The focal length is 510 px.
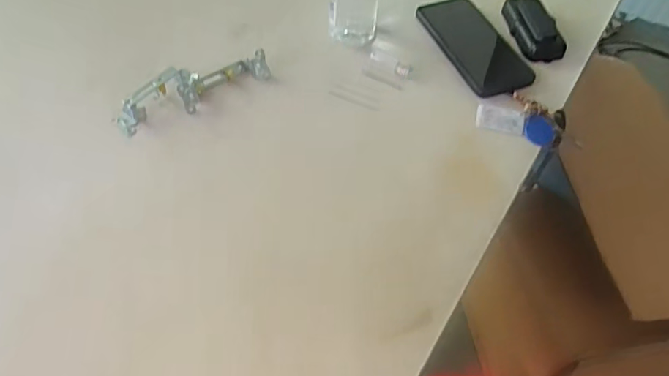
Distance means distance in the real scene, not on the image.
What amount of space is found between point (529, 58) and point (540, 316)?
0.468m

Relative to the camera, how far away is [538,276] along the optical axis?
2.856 ft

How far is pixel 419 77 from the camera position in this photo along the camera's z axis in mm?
584

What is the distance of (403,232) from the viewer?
1.558ft

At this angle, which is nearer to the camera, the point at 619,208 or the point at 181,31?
the point at 181,31

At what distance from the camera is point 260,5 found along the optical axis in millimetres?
655

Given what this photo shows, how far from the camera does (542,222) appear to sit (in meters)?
0.869

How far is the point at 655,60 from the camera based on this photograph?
5.930 feet

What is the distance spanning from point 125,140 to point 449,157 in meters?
0.328

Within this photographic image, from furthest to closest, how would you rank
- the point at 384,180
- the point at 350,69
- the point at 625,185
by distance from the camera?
the point at 625,185 > the point at 350,69 > the point at 384,180

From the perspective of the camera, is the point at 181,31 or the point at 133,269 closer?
the point at 133,269

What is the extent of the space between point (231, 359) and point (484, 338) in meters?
0.871

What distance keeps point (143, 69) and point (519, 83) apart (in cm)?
43.2

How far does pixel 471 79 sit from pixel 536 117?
8.3cm

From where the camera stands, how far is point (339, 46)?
613 mm

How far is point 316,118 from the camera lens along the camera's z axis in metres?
0.537

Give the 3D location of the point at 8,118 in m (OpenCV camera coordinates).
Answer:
(-0.335, -0.072, 0.526)

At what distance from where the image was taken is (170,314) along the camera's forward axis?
41.8 cm

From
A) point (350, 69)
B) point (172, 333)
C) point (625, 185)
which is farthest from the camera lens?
point (625, 185)

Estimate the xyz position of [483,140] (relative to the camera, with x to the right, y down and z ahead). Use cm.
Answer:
(15.5, -4.9, 53.1)

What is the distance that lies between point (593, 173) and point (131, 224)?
93.7cm

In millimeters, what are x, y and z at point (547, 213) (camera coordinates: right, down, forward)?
(359, 44, 862)

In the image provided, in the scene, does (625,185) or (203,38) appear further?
(625,185)
